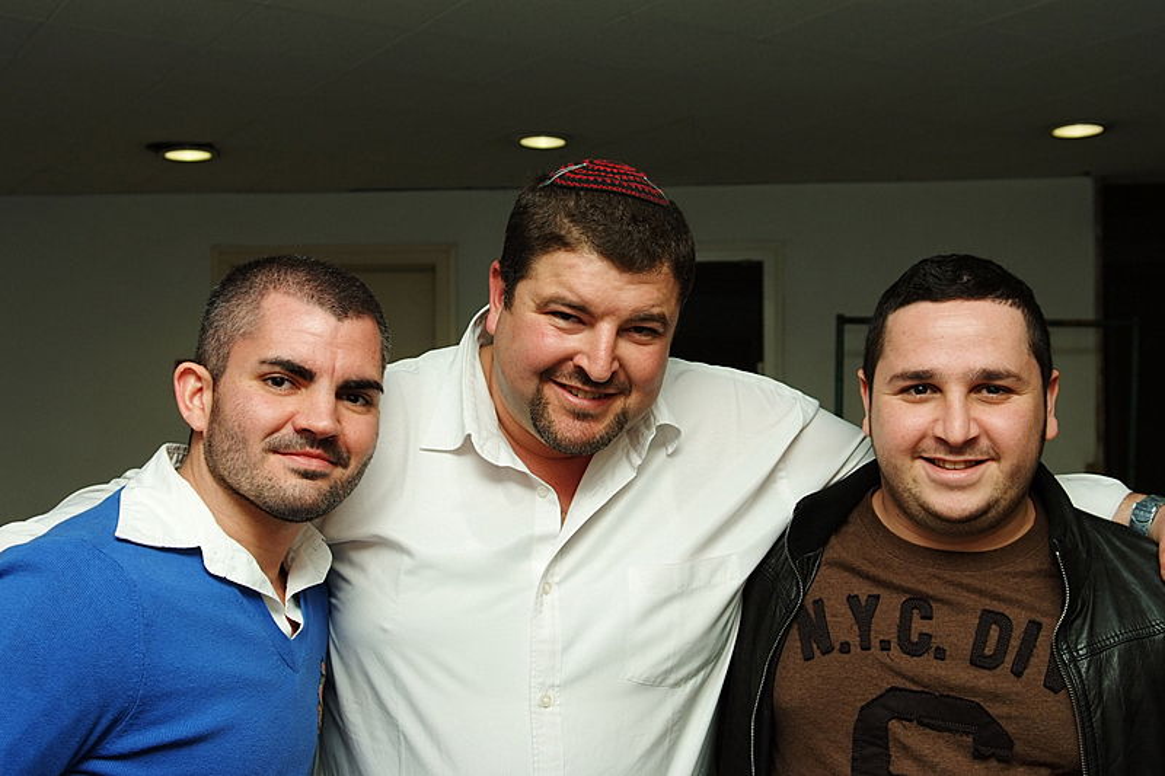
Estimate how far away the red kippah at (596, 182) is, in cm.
113.0
